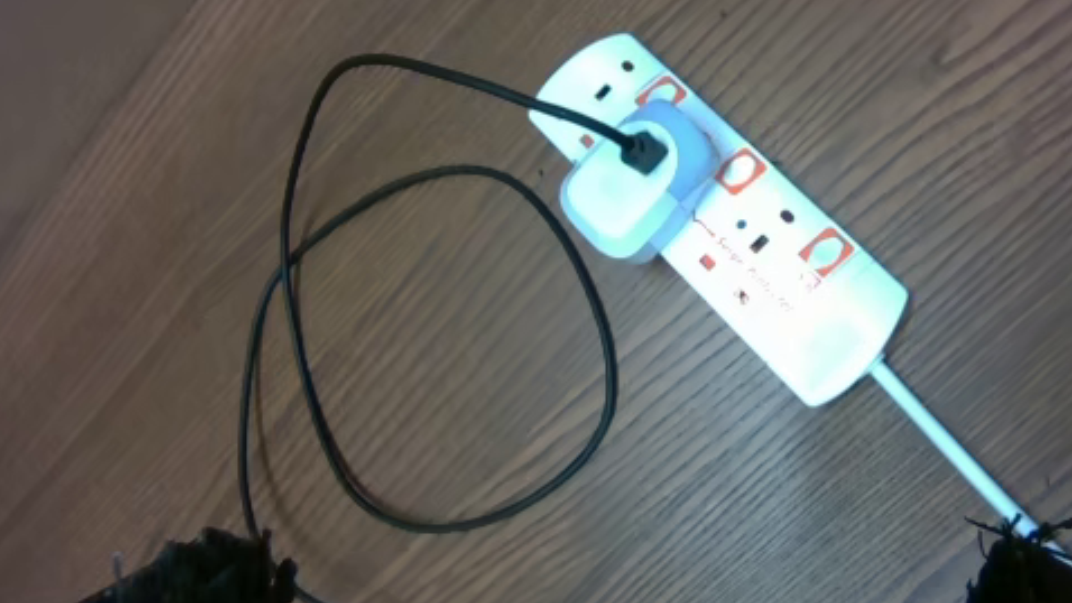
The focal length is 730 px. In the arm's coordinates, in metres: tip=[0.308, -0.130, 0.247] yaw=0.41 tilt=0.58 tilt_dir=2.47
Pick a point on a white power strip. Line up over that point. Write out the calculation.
White power strip: at (765, 256)
Spot straight below the gripper: (792, 421)
Error right in the image ~ -0.008 m
Error up in the image ~ 0.073 m
Image right, in the arm's axes = (cos(yaw), sin(yaw)) = (cos(0.41), sin(0.41)) = (0.917, 0.399)
Image up, in the arm's axes = (-sin(yaw), cos(yaw)) = (-0.399, 0.917)
Move = error right * image right + error up * image up = -0.008 * (0.917, 0.399) + 0.073 * (-0.399, 0.917) = (-0.036, 0.064) m
New position = tip + move = (0.308, -0.130) + (-0.036, 0.064) = (0.272, -0.066) m
Distance to move = sqrt((-0.036)**2 + 0.064**2) = 0.073 m
Lined up before the move (within 0.02 m)? 0.073 >= 0.02, so no
